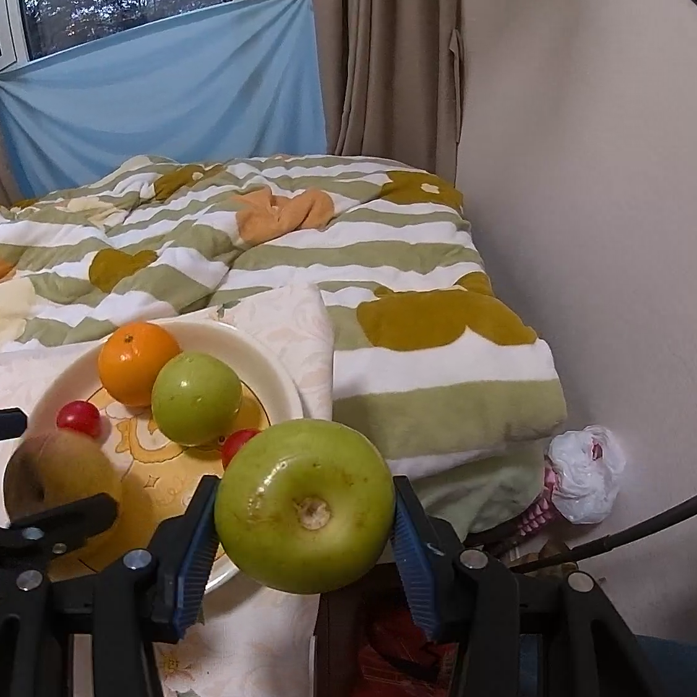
nearer of the large apple at (307, 496) and the large orange: the large apple
the large apple at (307, 496) width, estimated: 4.7 cm
